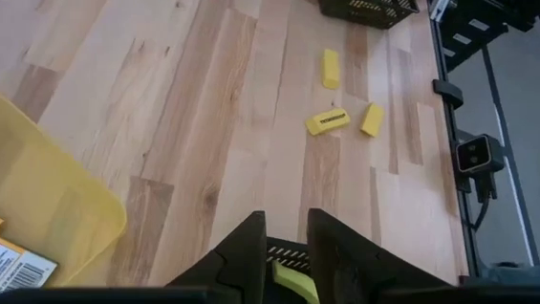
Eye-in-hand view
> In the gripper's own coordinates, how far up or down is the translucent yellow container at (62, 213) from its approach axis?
Move 6.9 cm down.
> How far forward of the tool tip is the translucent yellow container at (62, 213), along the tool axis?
About 13.2 cm.
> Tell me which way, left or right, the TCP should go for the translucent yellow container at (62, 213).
Confirmed: left.
